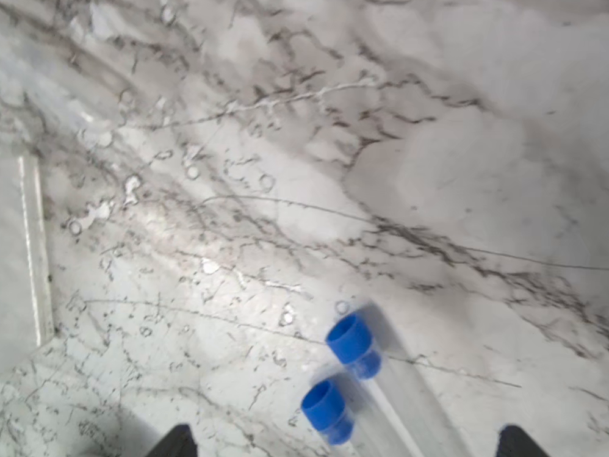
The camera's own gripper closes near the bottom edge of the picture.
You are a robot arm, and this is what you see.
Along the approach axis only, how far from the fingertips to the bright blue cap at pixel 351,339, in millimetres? 52
